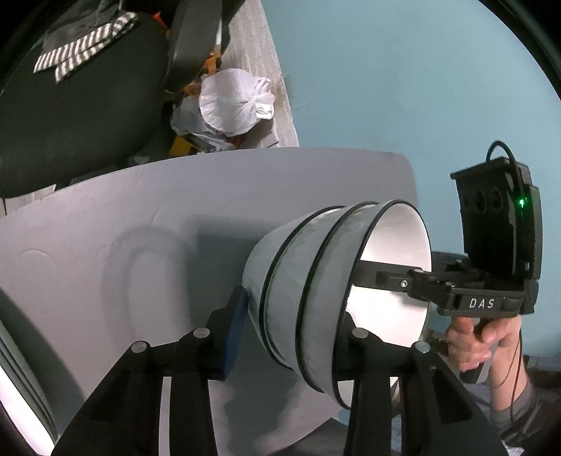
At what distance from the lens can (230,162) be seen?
0.136 metres

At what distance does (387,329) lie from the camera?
5.28 inches

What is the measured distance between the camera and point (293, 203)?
166 mm

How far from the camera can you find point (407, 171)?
0.895ft

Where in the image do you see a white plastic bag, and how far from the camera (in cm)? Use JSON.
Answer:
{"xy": [235, 102], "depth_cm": 44.1}

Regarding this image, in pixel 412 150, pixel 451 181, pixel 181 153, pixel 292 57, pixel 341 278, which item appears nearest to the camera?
pixel 341 278

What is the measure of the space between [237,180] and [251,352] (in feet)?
0.435

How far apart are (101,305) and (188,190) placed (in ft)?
0.310

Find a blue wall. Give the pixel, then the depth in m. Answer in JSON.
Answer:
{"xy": [403, 70], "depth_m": 0.219}

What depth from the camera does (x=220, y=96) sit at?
0.431 metres

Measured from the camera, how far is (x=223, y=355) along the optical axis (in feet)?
0.211

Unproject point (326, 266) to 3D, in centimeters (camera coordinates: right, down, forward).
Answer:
(1.6, 1.0, 7.4)

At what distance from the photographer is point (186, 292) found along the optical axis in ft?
0.416

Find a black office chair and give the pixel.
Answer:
[81,105]

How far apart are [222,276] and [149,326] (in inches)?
2.47

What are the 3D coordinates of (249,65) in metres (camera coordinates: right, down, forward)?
(-0.098, -0.551, 0.529)

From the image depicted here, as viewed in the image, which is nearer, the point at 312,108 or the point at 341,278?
the point at 341,278

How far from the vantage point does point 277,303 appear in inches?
3.51

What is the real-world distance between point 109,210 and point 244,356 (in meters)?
0.144

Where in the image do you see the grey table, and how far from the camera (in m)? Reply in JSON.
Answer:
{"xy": [123, 246], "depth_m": 0.103}

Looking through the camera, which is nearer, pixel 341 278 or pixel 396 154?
pixel 341 278
